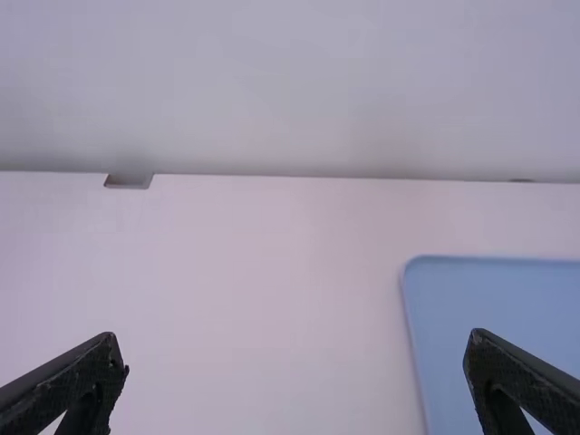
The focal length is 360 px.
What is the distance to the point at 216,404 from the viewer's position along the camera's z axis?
1.045ft

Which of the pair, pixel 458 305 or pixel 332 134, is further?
pixel 332 134

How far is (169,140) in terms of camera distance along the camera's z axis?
0.50m

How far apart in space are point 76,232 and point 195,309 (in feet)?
0.64

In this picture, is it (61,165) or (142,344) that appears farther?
(61,165)

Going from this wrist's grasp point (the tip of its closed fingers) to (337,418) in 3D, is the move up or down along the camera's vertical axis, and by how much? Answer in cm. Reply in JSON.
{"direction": "down", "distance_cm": 13.9}

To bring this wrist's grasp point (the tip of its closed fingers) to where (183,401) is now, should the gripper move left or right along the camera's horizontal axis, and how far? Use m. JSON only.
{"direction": "left", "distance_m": 0.098}

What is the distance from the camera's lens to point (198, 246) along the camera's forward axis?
0.43 m

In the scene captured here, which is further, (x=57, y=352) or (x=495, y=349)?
(x=57, y=352)

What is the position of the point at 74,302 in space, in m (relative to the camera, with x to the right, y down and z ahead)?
(-0.233, 0.087, 0.379)

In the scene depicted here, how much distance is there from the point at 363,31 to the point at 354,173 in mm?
203

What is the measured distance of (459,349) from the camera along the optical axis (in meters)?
0.35

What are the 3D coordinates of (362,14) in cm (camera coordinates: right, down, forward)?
(7.6, -21.9, 37.3)

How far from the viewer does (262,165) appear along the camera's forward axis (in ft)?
1.73

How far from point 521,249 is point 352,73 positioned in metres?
0.30

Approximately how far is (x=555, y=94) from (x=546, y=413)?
502 mm

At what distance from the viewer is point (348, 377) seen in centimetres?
33.5

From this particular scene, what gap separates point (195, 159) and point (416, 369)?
0.40m

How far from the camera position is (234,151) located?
510 millimetres

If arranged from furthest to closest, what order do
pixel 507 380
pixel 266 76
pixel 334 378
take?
pixel 266 76, pixel 334 378, pixel 507 380

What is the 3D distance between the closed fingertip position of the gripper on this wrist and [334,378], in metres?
0.27

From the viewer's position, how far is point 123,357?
34.3 cm

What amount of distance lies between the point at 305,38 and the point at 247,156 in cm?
18.2

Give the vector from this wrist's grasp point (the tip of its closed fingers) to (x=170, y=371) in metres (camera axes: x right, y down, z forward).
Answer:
(-0.115, 0.107, 0.241)

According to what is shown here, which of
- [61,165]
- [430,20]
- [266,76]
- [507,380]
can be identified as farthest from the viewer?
[61,165]

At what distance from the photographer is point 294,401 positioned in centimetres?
32.1

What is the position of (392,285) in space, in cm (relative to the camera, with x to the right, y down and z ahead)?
(11.4, 7.1, 40.0)
